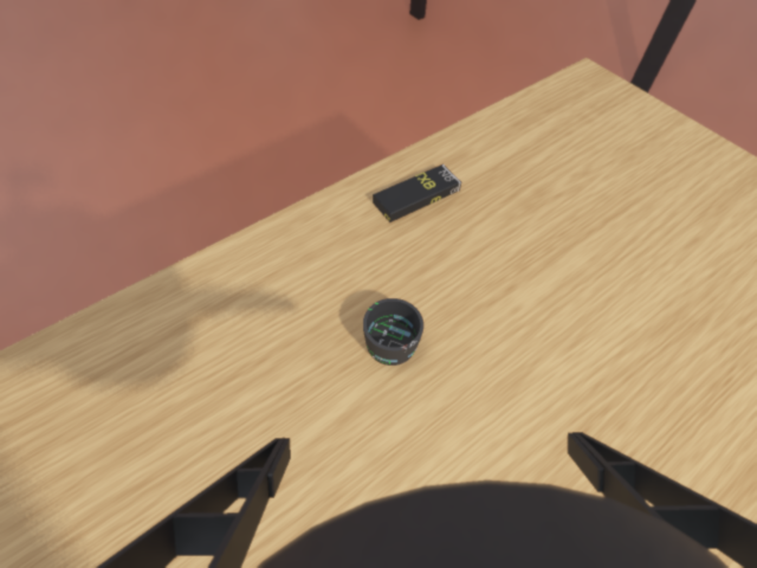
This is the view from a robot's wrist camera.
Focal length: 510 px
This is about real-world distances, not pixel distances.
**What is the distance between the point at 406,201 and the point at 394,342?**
Approximately 5.3 in.

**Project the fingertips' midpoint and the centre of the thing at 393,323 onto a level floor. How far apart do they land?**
Approximately 5.2 in.

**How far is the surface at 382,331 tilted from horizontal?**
Approximately 1°.

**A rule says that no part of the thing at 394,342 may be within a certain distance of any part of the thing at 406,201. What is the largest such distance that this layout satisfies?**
Approximately 3.8 in.

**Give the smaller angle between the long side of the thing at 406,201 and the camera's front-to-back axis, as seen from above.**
Approximately 54°.

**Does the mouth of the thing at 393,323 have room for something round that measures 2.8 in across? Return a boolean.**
False

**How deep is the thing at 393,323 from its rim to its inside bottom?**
Approximately 1.0 in.

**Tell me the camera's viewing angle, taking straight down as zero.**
Approximately 35°.

